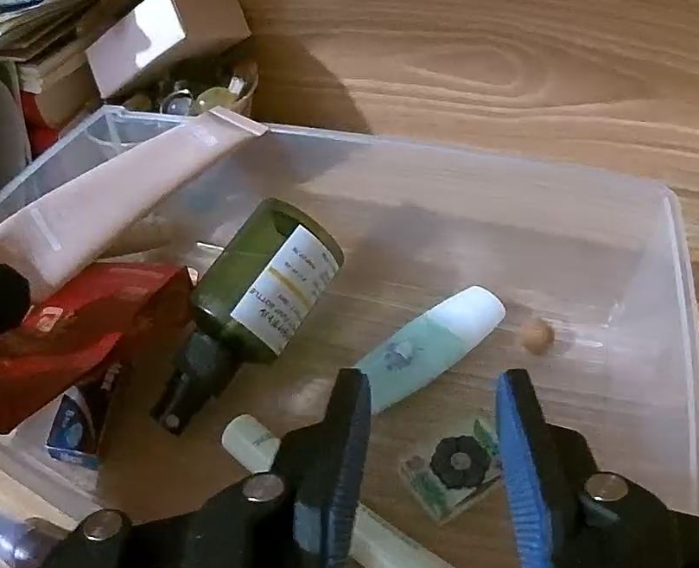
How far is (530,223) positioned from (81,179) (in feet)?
0.55

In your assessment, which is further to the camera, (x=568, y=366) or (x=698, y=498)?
(x=568, y=366)

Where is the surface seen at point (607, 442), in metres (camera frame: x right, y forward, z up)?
(0.093, 0.174, -0.060)

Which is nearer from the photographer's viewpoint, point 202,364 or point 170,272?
point 202,364

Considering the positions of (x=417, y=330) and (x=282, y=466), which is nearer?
(x=282, y=466)

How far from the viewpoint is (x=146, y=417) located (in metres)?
0.20

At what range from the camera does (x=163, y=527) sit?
7.7 centimetres

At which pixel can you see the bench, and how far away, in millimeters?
(524,28), 249 millimeters

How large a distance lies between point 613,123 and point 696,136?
0.05 m

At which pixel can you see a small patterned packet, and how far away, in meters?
[451, 474], 0.162 meters

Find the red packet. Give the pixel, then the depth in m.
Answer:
(75, 340), 0.168 m

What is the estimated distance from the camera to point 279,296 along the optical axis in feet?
0.61

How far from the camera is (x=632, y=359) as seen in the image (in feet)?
0.57

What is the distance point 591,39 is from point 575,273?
135 millimetres

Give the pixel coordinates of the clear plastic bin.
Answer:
(684, 288)

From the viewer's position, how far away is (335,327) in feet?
0.75

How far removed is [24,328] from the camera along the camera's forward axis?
0.16 metres

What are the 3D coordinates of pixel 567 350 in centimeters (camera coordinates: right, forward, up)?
(8.9, 20.7, -2.8)

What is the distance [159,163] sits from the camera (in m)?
0.19

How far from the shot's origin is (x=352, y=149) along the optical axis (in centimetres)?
19.7

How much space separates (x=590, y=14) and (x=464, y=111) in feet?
0.31
